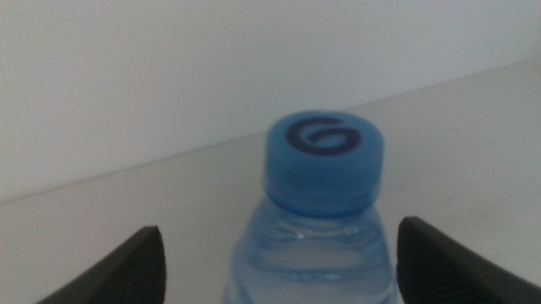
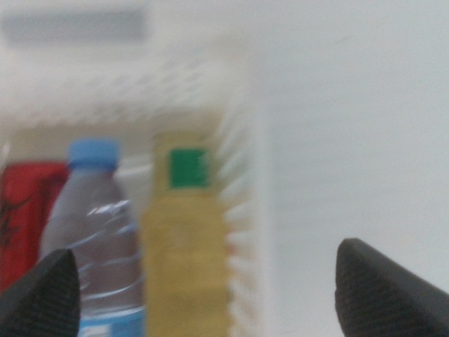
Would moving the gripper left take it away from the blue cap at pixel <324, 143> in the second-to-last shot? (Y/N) Y
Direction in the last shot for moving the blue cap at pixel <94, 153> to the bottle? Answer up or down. down
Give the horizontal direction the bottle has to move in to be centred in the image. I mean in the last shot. right
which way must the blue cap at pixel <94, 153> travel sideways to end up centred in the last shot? right
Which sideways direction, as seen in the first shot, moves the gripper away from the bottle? left
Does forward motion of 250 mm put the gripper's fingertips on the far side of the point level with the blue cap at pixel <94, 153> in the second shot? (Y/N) Y
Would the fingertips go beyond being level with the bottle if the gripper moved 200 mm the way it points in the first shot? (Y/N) Y
